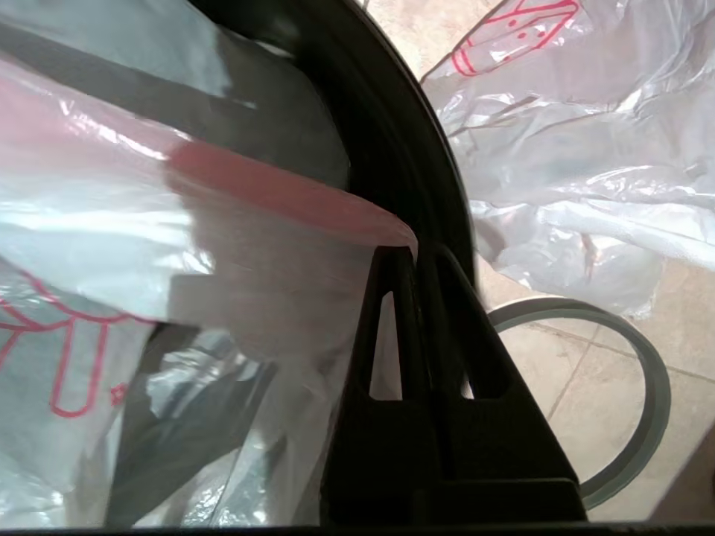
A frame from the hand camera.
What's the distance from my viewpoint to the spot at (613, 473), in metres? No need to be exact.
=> about 0.49 m
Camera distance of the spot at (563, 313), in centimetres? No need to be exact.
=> about 42 cm
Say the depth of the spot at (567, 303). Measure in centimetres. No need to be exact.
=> about 42 cm
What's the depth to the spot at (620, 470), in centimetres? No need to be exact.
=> about 49 cm
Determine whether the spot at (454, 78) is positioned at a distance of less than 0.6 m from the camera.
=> yes
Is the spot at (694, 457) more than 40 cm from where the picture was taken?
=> yes
